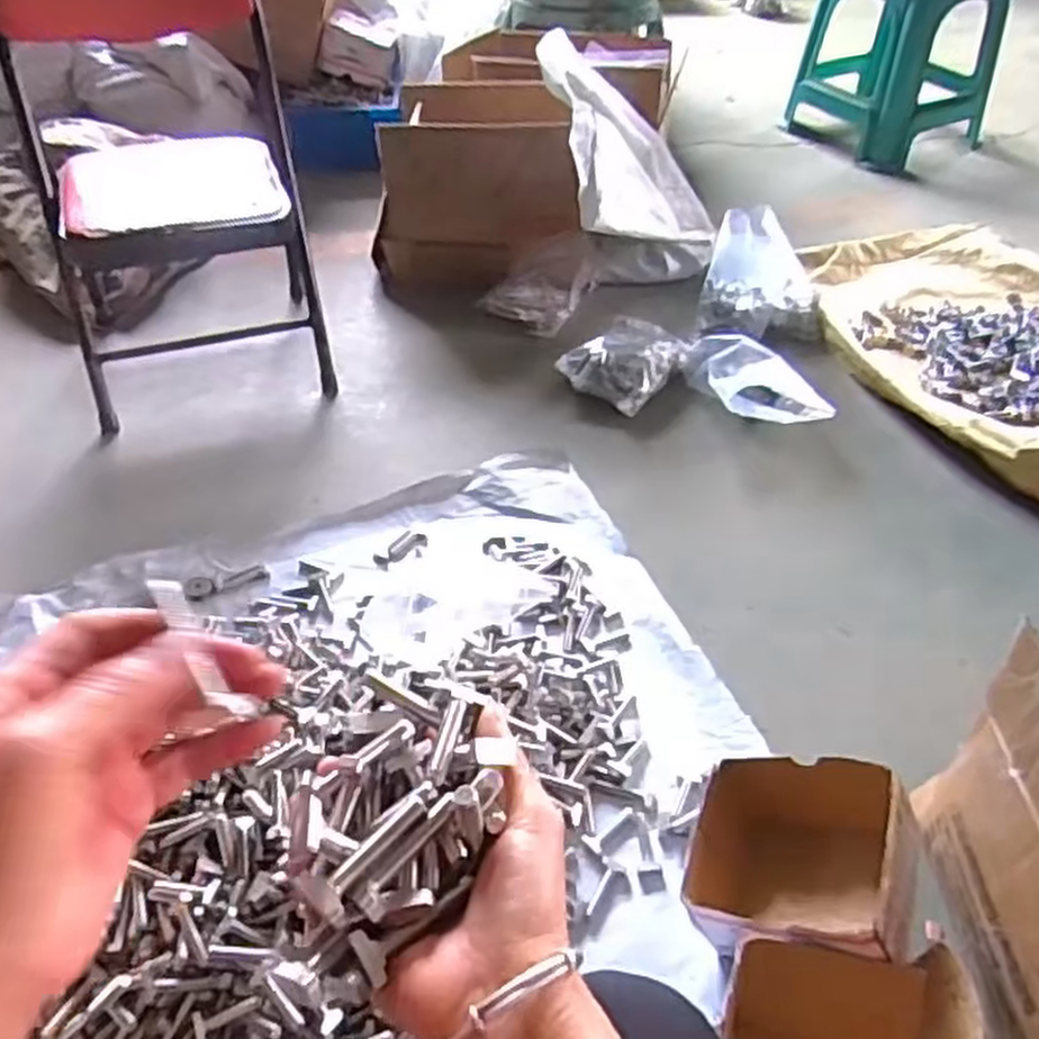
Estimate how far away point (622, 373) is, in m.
1.236
